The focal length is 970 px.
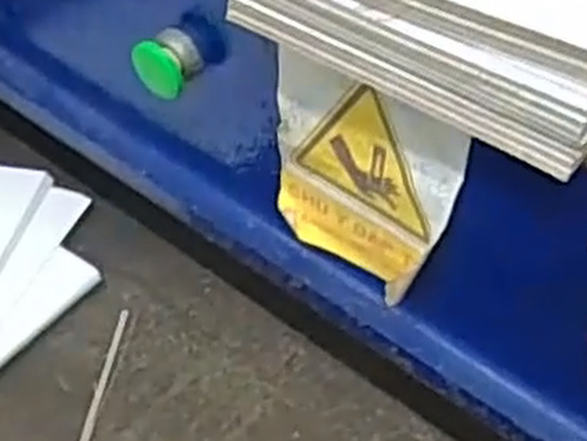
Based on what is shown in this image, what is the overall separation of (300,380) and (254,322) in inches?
2.50

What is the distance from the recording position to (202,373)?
748 mm

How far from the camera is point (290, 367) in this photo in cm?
75.0

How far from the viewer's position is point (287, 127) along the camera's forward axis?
58.0cm

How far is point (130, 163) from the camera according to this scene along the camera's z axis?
71.6 cm

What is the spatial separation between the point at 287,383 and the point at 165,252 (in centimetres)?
16.3

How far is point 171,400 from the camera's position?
0.73m

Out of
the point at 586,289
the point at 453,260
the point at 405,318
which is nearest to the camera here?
the point at 586,289

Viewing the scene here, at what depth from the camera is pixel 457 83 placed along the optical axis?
444mm

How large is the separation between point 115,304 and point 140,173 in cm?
12.9

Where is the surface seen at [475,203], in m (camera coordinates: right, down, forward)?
(0.097, -0.009, 0.509)

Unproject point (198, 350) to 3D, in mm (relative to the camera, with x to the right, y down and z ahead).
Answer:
(-72, 99, 762)

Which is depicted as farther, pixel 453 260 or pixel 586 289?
pixel 453 260

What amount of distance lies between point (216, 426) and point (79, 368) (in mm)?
115

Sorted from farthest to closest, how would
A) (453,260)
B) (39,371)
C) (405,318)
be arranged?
(39,371) > (405,318) > (453,260)

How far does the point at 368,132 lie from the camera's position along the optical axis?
0.54m

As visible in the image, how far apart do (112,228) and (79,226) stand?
27mm

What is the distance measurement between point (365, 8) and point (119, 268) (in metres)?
0.42

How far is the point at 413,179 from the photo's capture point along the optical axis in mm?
531

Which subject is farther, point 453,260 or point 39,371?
point 39,371

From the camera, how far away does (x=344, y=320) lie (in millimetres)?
638

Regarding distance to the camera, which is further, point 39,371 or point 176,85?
point 39,371

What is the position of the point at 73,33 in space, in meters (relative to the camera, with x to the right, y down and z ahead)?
(-0.155, -0.133, 0.699)
